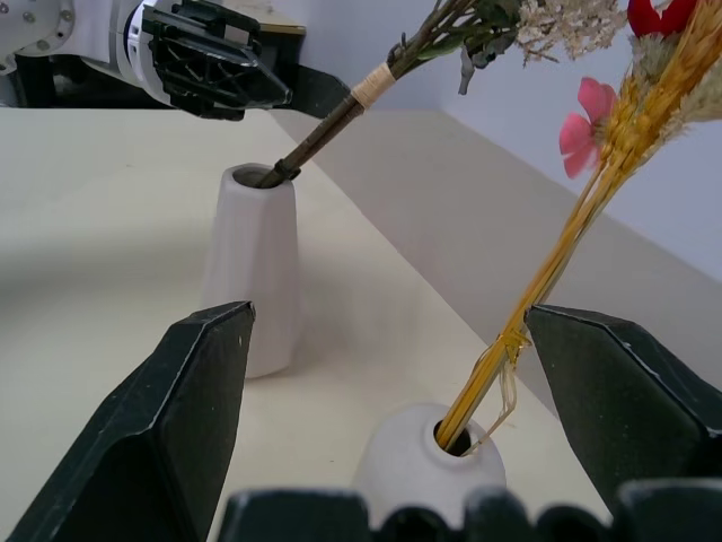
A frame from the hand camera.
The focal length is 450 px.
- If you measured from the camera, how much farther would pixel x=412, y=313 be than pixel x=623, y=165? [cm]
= 28.9
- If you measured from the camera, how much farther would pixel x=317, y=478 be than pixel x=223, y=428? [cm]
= 21.2
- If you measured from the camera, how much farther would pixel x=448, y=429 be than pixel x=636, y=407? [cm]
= 14.7
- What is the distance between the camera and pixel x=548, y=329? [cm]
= 9.4
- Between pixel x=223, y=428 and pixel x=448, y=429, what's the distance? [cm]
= 15.8
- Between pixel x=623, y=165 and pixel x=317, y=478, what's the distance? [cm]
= 25.2
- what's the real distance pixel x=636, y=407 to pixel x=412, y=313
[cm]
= 38.3
